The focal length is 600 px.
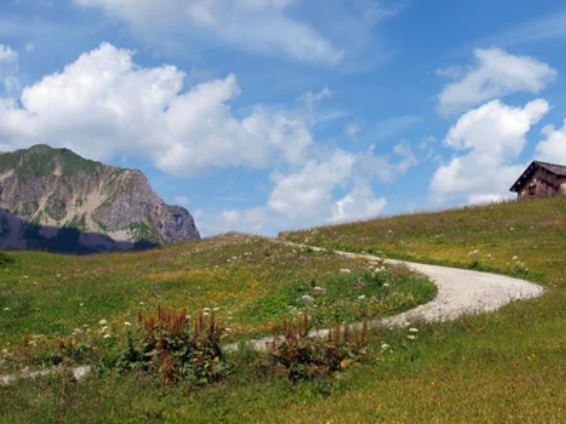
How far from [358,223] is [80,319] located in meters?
37.0

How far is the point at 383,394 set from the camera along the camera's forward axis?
36.2 feet

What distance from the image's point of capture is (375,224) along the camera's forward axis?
179 ft

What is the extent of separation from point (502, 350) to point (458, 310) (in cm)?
644

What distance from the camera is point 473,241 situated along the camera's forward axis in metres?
41.7

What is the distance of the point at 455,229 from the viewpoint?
47.9 m

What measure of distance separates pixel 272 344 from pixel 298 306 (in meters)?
9.11

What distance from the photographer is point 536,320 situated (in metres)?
17.6

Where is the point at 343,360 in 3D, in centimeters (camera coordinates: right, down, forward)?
(133, 322, 1302)

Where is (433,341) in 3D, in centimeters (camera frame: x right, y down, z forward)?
(405, 349, 1587)

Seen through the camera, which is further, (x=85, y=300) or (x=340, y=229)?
(x=340, y=229)

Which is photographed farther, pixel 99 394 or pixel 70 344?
pixel 70 344

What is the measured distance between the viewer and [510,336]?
52.0 ft

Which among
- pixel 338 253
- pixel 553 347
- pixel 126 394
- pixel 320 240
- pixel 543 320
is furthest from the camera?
pixel 320 240

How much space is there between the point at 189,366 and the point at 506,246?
3003cm

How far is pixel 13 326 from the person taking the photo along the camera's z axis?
22488mm

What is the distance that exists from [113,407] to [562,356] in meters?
9.26

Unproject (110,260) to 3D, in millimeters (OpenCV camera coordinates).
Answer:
(-13653, 3880, 49694)

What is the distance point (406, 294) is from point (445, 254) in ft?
51.1

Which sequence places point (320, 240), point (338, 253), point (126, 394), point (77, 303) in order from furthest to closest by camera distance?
point (320, 240) > point (338, 253) > point (77, 303) > point (126, 394)

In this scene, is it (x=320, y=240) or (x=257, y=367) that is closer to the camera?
(x=257, y=367)

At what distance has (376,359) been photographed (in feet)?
45.6

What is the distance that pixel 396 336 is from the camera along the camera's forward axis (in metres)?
16.7
